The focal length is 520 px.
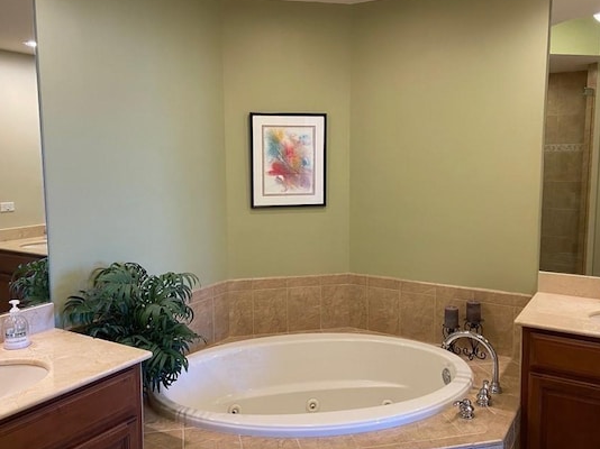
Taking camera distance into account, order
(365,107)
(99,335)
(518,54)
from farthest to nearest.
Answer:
(365,107) → (518,54) → (99,335)

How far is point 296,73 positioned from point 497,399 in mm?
2113

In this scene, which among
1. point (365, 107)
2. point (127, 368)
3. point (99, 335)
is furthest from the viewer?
point (365, 107)

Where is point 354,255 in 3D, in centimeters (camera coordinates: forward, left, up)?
(340, -35, -20)

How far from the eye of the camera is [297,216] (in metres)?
3.31

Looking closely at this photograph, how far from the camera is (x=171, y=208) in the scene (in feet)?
9.29

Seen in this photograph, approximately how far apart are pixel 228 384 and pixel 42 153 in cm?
159

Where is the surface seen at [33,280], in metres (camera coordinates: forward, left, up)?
(2.18, 1.10, -0.23)

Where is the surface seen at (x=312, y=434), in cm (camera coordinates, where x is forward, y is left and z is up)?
(211, -5, -84)

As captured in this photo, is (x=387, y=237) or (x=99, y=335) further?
(x=387, y=237)

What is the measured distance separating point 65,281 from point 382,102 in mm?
2022

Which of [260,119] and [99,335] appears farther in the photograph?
[260,119]

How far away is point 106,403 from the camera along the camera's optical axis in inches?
70.9

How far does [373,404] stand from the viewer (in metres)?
3.04

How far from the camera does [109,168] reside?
2467 mm

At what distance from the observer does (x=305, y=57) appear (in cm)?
319

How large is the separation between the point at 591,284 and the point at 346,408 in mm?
1479

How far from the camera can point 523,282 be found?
9.34 feet

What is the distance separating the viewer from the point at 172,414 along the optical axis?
2288 millimetres

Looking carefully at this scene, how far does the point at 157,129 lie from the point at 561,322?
6.98 feet

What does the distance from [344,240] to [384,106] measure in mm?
887

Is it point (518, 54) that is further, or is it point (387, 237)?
point (387, 237)

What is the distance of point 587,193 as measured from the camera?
268 cm
